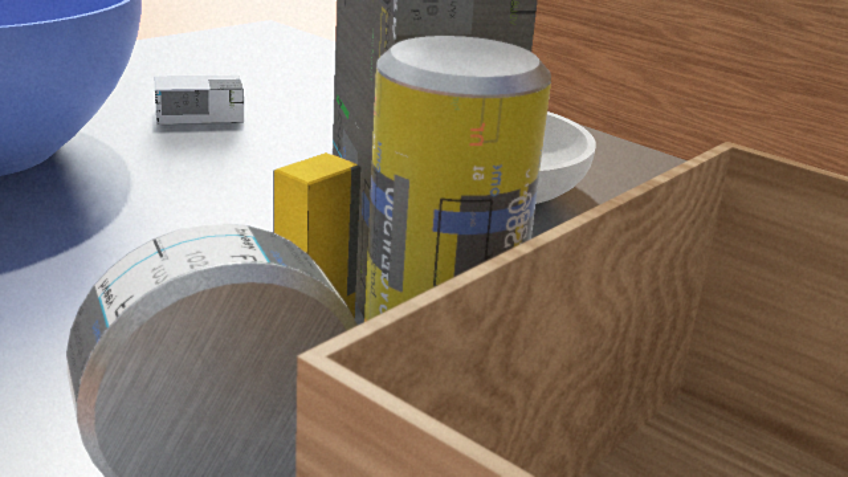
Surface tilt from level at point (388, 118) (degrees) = 90
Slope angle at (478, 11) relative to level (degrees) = 90
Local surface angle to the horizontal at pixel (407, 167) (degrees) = 90
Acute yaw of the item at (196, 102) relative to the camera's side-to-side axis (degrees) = 15
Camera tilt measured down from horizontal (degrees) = 26
